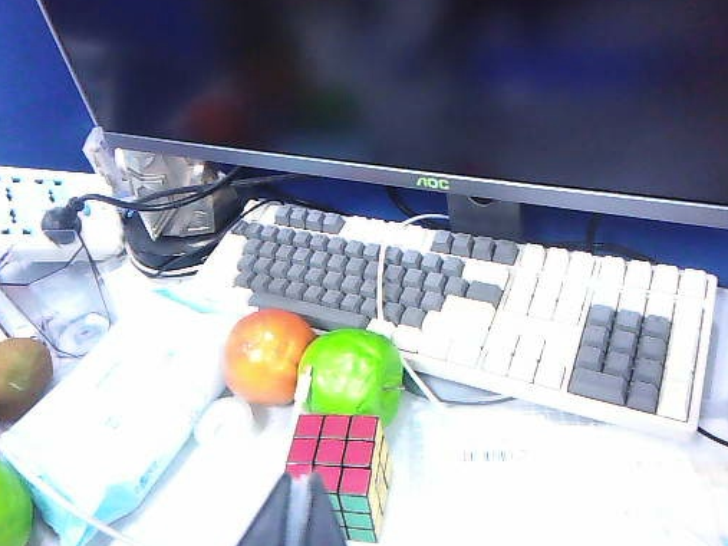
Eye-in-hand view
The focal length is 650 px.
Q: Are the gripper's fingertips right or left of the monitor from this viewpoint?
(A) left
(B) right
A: A
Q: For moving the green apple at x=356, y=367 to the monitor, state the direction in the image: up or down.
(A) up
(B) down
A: A
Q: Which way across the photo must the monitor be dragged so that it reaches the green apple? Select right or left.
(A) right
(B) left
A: B
